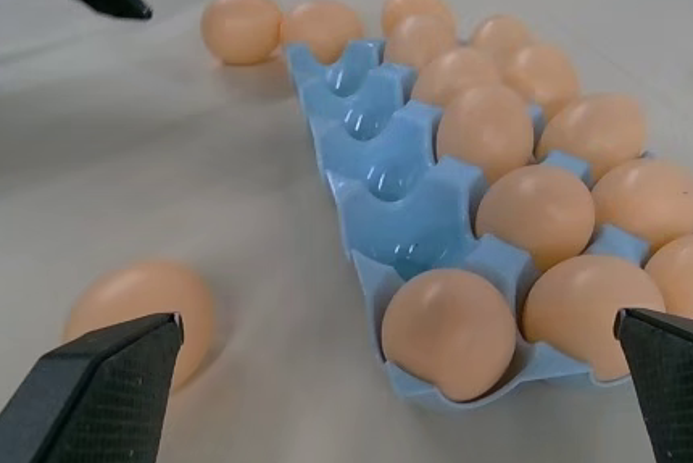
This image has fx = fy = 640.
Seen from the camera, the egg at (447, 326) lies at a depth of 7.3 inches.
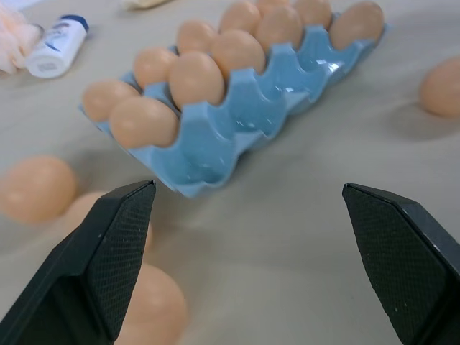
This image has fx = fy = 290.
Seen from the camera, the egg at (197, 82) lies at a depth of 6.9 inches.
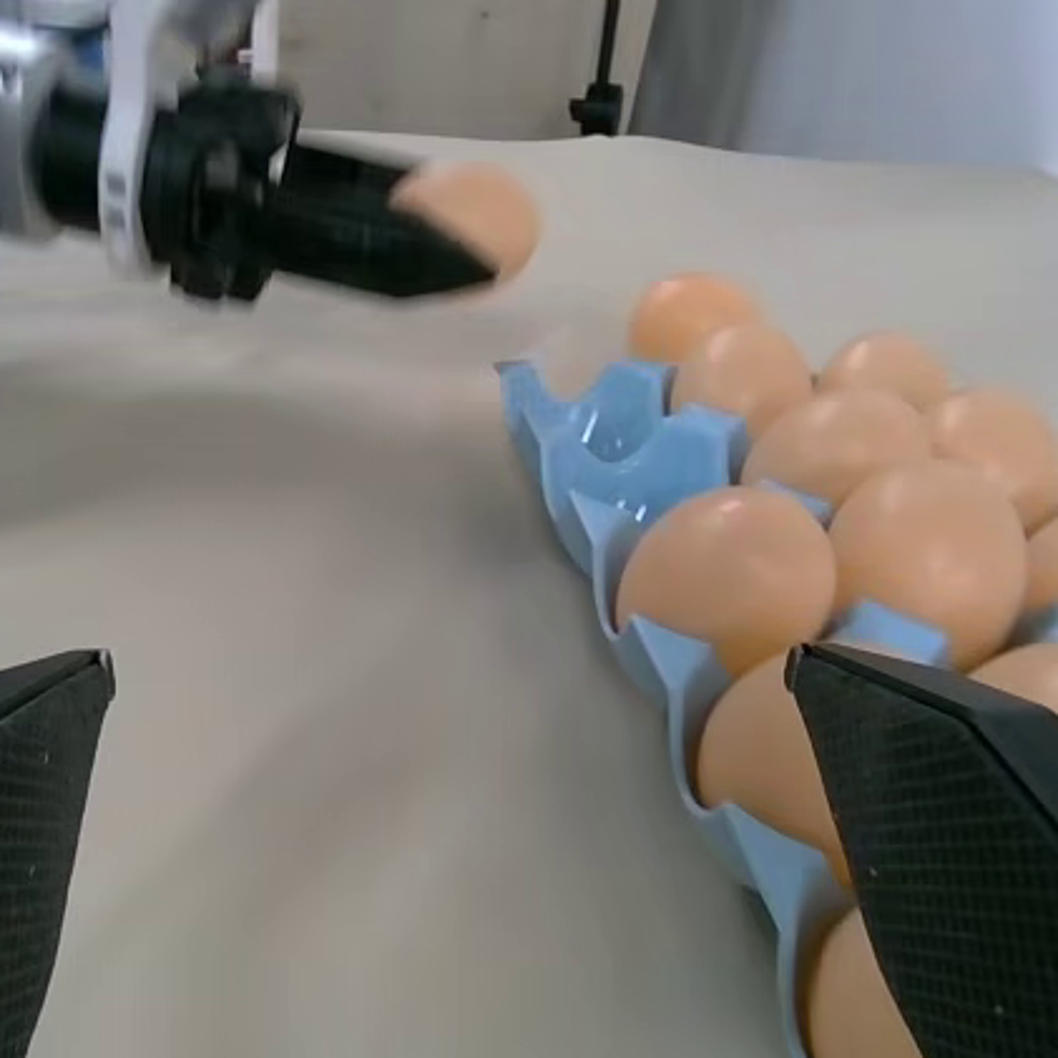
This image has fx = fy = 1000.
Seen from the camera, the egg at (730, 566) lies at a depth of 8.0 inches.
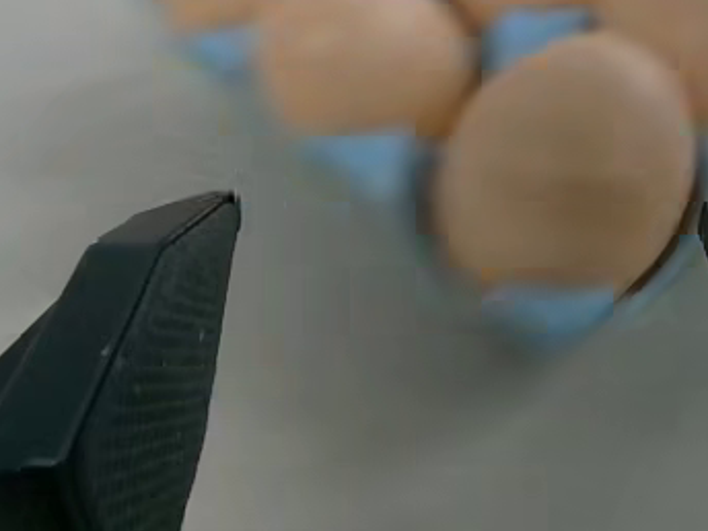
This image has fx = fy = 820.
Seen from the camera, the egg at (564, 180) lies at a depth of 4.4 inches.
